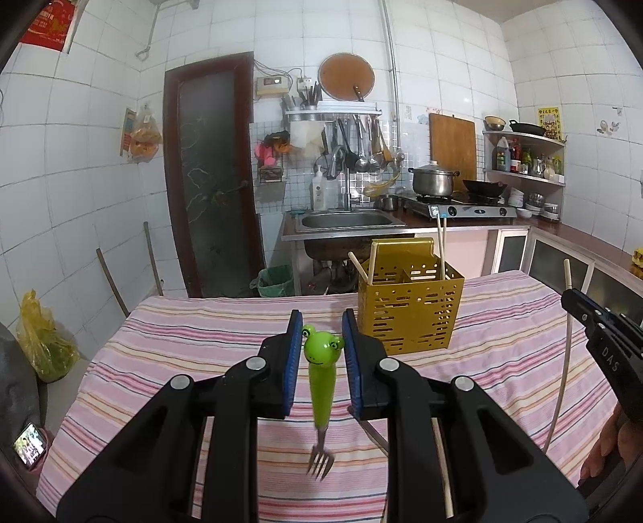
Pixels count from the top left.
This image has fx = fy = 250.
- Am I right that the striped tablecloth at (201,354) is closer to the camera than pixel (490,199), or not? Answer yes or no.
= yes
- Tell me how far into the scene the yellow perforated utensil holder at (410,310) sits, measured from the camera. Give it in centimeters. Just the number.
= 33.3
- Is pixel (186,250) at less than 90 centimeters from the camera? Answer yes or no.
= no
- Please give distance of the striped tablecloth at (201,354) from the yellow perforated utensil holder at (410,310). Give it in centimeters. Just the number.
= 33.9
